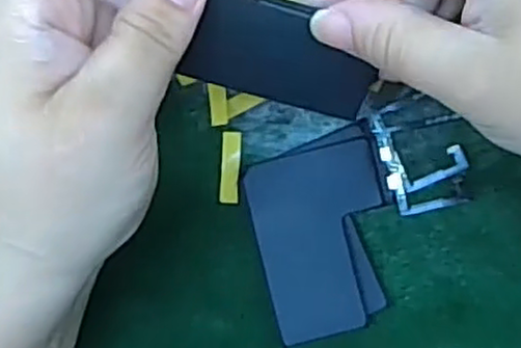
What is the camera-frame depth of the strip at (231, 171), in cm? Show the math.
Edges: (232, 130), (228, 204)
Physical size across the line of sight ≈ 3.1 cm
Size in pixels = √((232 − 228)² + (204 − 130)²) = 74 px
Focal length ≈ 730 px
Depth = focal length × physical size / size in pixels = 730 × 3.1 / 74 = 30.6 cm
